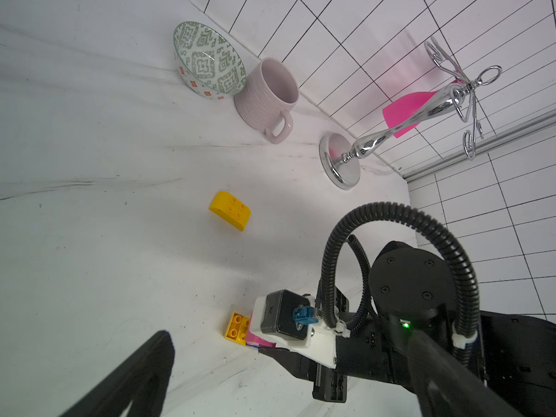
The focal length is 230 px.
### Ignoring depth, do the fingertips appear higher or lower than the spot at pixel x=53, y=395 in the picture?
higher

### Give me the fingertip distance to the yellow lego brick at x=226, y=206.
approx. 28 centimetres

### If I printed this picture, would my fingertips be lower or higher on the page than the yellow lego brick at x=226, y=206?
lower

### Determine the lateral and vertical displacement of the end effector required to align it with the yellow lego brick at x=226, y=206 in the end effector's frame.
9 centimetres left; 7 centimetres down

